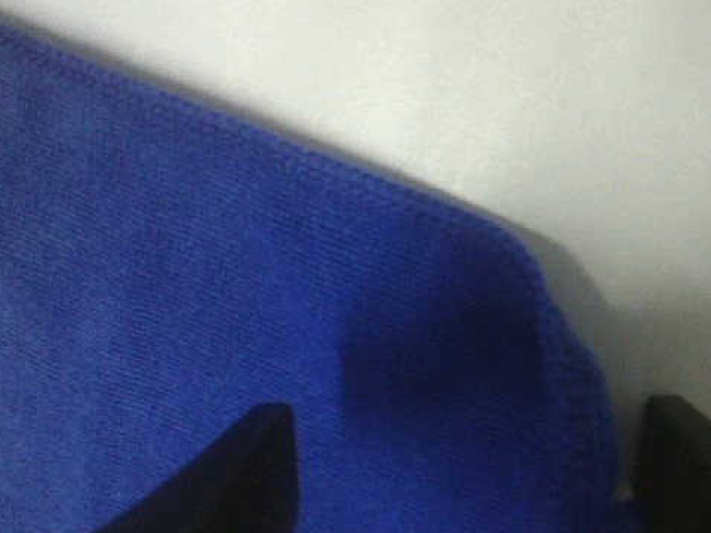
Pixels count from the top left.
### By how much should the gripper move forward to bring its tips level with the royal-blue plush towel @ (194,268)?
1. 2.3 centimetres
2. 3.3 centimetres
1

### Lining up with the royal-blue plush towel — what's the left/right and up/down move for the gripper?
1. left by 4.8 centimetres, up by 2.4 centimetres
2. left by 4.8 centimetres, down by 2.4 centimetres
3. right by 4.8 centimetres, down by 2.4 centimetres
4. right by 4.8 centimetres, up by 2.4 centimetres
1

